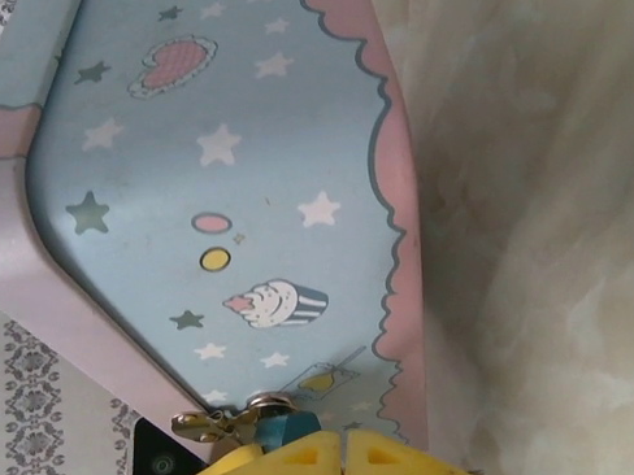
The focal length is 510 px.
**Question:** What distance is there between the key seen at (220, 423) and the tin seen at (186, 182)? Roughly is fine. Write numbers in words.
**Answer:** Seventy-five millimetres.

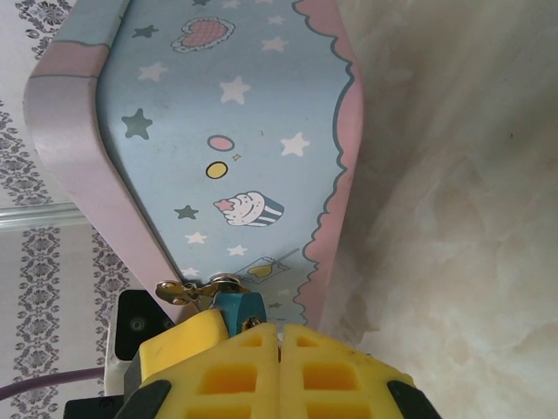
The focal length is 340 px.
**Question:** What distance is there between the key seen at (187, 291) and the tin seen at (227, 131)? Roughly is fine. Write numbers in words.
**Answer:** Seventy-three millimetres.

